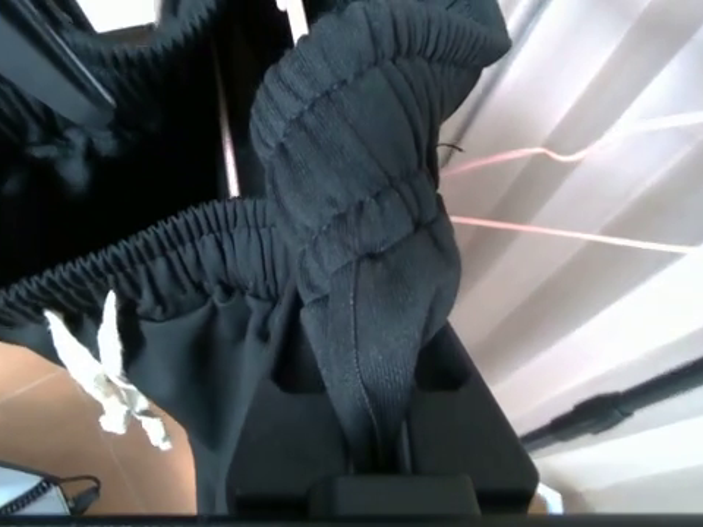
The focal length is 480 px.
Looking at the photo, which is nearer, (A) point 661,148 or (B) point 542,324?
(A) point 661,148

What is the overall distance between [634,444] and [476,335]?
39.3 centimetres

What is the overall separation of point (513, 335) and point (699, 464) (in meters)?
0.395

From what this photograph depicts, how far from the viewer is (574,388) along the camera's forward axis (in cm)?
103.9

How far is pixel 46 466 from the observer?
0.962 metres

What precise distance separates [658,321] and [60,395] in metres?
1.241

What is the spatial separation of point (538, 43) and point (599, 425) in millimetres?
586

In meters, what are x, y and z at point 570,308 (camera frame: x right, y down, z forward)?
(0.430, 0.088, 0.958)

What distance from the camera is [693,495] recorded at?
0.913 m

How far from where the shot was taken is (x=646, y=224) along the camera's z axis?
0.776 meters

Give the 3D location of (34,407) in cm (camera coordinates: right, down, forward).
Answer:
(-72.1, 32.9, 100.8)

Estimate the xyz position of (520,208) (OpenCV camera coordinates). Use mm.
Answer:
(327, -107, 939)

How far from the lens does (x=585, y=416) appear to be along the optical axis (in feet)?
1.542

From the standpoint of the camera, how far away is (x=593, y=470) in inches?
42.58

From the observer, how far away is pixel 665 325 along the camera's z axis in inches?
32.64

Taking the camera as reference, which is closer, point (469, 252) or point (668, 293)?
point (668, 293)

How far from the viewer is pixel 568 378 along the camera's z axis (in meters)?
1.042

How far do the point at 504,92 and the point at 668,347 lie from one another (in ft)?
1.722

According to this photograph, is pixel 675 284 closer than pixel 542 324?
Yes

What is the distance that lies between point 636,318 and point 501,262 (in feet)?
0.886

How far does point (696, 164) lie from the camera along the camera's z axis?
0.685 meters
